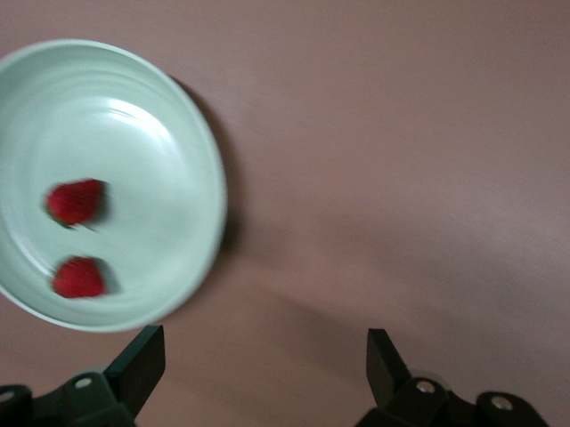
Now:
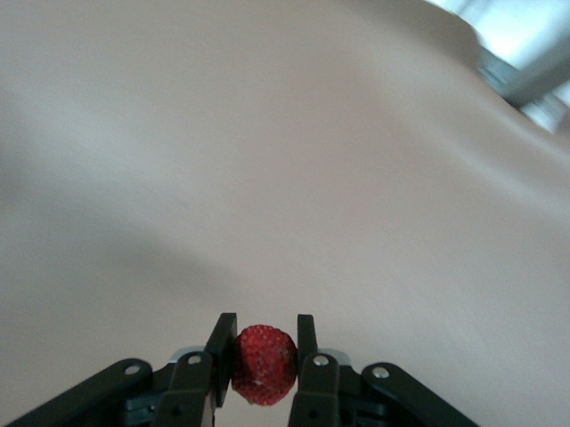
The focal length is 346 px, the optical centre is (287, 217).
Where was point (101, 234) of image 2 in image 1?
[404, 280]
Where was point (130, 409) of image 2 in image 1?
on the gripper
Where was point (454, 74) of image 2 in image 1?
out of view
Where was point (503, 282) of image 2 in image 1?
out of view
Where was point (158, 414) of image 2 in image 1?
on the gripper
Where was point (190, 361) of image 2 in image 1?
on the gripper
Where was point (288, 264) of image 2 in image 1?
out of view
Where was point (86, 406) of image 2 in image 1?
on the gripper
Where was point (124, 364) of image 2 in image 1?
on the gripper
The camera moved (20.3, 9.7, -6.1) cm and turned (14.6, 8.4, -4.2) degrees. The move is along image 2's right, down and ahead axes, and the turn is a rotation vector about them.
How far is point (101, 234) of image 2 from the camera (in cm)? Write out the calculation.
In image 1: (404, 280)
Lens distortion: small
With the camera's turn undone = (404, 280) rotated by (-14.6, -8.4, 4.2) degrees = (349, 381)
Shift in x = 349 − 101 = 248 px
Pixels from centre = 349 − 287 = 62 px
Depth = (focal length × move right − pixels from centre × move ahead) / shift = (346 × 20.3 − 62 × (-6.1)) / 248 = (7023.8 − (-378.2)) / 248 = 7402 / 248 = 29.8 cm
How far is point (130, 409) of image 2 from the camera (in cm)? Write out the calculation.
In image 1: it moves with the camera, so can't triangulate
Depth ≈ 10.4 cm
